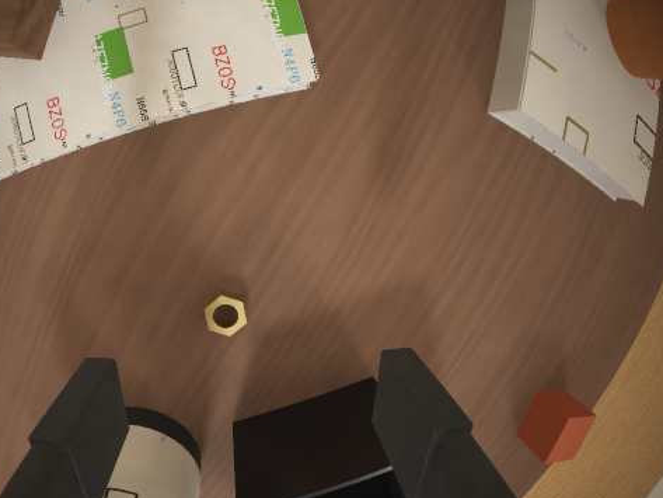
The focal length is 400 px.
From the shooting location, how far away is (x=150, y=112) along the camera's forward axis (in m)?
0.12

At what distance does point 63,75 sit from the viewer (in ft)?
0.37

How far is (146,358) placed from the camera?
6.26 inches

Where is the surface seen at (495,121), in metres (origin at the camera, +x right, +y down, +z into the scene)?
(0.083, -0.062, 0.181)

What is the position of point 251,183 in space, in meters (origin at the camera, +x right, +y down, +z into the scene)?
(-0.031, -0.027, 0.157)

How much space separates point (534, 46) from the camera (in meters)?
0.15

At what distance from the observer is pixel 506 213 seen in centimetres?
19.2

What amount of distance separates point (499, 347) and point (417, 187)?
10.4 centimetres

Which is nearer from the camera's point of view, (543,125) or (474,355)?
(543,125)

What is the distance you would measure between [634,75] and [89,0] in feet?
0.89

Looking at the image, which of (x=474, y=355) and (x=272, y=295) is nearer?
(x=272, y=295)

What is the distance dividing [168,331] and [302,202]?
0.08 metres

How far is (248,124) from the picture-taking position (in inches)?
5.97

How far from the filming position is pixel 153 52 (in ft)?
0.40

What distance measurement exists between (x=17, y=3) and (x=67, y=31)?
0.03 m

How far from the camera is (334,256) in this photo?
0.17 metres
